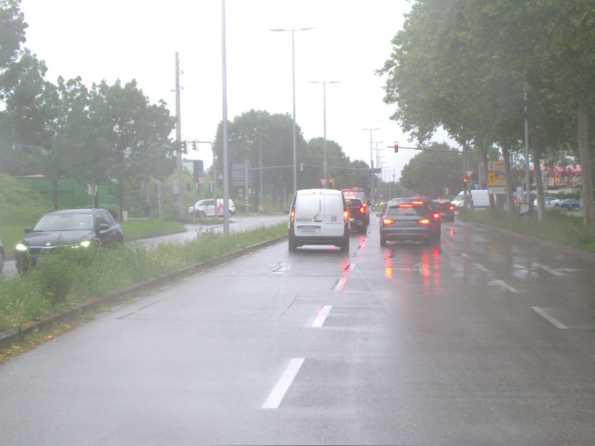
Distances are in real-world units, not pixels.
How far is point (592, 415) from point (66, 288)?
8342 mm

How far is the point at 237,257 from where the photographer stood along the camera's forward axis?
30.3 metres

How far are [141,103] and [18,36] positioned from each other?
29528 mm

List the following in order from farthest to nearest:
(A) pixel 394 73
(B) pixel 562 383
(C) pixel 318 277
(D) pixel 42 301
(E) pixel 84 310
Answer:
(A) pixel 394 73 → (C) pixel 318 277 → (E) pixel 84 310 → (D) pixel 42 301 → (B) pixel 562 383

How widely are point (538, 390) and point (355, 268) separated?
82.6 feet

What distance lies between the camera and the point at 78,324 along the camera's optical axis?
15336 mm

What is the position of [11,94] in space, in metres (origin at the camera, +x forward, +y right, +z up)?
(48.86, -10.94, 4.91)

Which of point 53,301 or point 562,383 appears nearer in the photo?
point 562,383

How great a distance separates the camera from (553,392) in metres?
10.4

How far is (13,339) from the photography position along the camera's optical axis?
42.1 feet

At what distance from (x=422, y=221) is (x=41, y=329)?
2807 centimetres

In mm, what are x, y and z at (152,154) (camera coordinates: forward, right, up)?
(76406, -8699, 4070)

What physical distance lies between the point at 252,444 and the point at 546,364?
15.7 ft

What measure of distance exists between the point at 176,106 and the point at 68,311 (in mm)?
61884

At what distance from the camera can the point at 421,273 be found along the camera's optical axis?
41.0 m

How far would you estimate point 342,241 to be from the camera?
35619 millimetres

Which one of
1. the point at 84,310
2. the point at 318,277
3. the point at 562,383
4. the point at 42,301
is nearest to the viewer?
the point at 562,383

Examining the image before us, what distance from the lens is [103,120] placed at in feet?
206

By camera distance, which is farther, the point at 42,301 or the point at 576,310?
the point at 576,310

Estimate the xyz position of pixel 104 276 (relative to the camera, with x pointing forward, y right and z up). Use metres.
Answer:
(17.88, -2.70, -0.75)

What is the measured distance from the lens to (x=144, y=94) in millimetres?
76170

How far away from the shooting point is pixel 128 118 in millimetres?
76111
